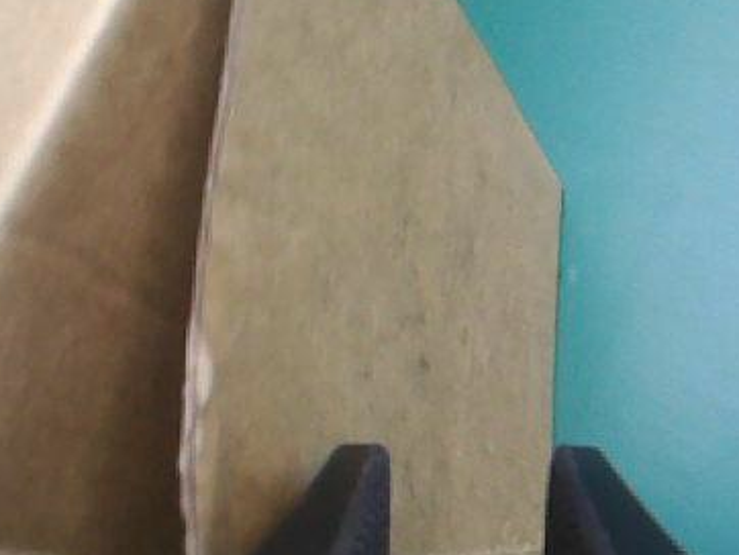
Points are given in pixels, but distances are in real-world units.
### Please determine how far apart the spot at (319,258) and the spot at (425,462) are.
about 5.4 cm

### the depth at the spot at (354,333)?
about 13.8 cm

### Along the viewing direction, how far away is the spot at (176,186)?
about 10.8 cm

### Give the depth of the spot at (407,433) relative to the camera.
about 15.8 cm

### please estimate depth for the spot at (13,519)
about 9.6 cm

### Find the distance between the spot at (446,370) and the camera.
about 17.8 cm

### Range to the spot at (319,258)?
about 12.8 cm

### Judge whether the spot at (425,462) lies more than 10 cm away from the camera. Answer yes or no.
yes

